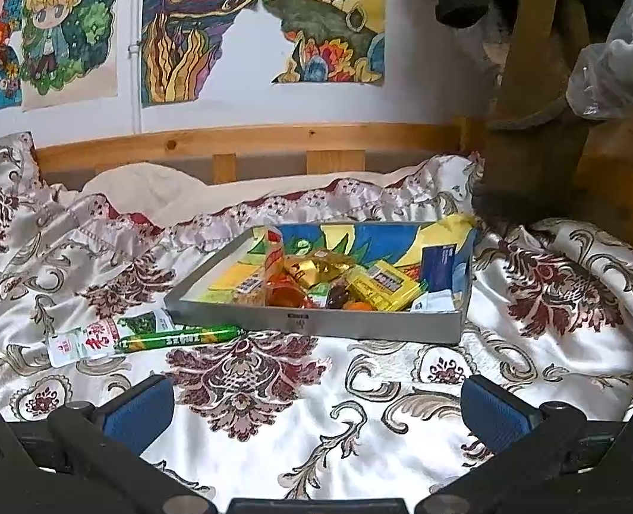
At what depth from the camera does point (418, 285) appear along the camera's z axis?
0.442 m

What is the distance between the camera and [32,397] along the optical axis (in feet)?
1.165

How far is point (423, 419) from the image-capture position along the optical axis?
0.336 metres

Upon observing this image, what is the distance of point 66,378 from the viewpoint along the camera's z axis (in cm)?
38.6

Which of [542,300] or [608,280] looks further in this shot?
[542,300]

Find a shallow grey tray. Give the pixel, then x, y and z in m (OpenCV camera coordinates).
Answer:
(312, 322), at (-0.004, 0.068, 0.458)

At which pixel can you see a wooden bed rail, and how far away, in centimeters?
(252,138), 87.2 centimeters

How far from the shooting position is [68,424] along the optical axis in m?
0.075

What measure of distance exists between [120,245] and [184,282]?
0.739 ft

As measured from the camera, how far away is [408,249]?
24.77 inches

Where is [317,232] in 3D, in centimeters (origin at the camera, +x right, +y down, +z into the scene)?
(0.1, -3.9, 70.4)

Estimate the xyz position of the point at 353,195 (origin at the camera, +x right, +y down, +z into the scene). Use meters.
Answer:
(0.066, -0.108, 0.778)

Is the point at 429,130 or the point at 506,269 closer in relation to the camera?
the point at 506,269

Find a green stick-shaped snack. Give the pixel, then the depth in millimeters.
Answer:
(179, 337), 469 millimeters

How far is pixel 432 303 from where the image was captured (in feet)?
1.415

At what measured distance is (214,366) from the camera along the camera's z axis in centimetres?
42.9

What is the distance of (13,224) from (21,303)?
263 millimetres

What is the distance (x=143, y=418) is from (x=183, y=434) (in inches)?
10.32

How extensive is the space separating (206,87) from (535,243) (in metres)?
0.720

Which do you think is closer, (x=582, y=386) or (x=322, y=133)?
(x=582, y=386)
